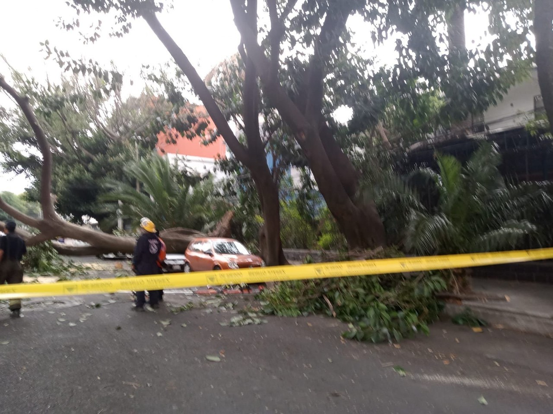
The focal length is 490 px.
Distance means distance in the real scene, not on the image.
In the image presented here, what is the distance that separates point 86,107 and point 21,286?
18302 millimetres

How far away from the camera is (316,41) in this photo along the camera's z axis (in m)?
9.26

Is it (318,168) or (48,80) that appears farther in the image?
(48,80)

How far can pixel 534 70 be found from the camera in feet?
41.6

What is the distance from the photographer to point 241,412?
163 inches

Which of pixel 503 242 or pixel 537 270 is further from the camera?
pixel 537 270

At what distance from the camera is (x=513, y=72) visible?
10.5 metres

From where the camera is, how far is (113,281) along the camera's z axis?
616 cm

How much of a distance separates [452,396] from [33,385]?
13.0 ft

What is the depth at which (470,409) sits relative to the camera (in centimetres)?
426

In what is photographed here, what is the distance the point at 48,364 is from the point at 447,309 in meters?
5.68

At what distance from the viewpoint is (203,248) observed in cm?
1327

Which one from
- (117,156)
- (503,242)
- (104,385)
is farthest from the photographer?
(117,156)

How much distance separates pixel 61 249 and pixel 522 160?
13.0 meters

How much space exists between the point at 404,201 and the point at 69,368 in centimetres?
640

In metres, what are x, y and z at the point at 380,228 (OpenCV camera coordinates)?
(2.14, 0.45, 10.13)

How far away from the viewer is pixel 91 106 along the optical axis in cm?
2328

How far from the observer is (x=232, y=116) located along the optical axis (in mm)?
13398

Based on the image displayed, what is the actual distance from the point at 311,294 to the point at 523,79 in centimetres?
775

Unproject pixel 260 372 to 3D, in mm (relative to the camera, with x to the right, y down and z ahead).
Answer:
(-171, 1750, 5191)

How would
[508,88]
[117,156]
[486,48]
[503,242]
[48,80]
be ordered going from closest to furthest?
1. [503,242]
2. [486,48]
3. [508,88]
4. [48,80]
5. [117,156]

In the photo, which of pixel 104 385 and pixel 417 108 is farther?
pixel 417 108

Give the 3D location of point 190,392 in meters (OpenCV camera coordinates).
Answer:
(-0.80, 1.73, 4.57)
